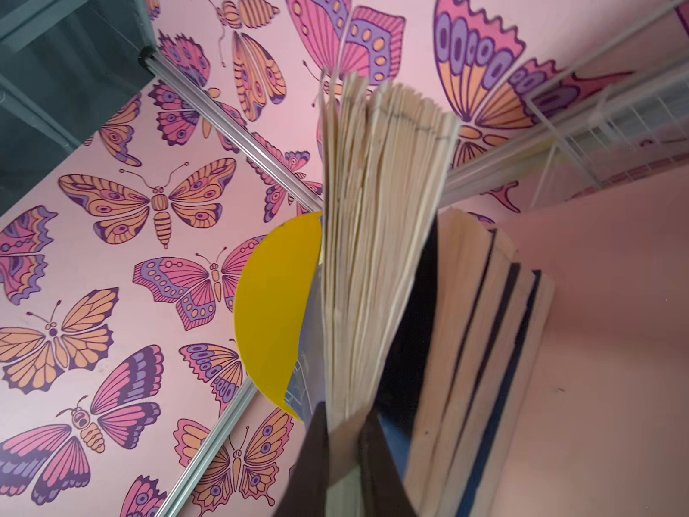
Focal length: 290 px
Question: Give me the difference in range between the spot at pixel 308,406 and the spot at pixel 472,295, the first being farther. Answer in cm.
Answer: 6.2 cm

Question: Quick one: depth of the spot at pixel 10,477? Answer in cm.
Answer: 50.1 cm

Question: Which has more distance from the camera: the spot at pixel 219,322 or the spot at pixel 610,269?
Answer: The spot at pixel 219,322

Question: For this photo, is the spot at pixel 614,366 or the spot at pixel 613,189 closer to the camera?
Answer: The spot at pixel 614,366

Question: Distance of the spot at pixel 308,406 relative to the spot at pixel 614,366? Answer in cm.
Answer: 16.4 cm

Question: how far is it the spot at pixel 10,477 to the spot at pixel 219,322
Answer in cm.
Answer: 39.9 cm

Question: Can you measure the spot at pixel 610,269 to the spot at pixel 613,189? Answer in cm.
Answer: 5.2 cm

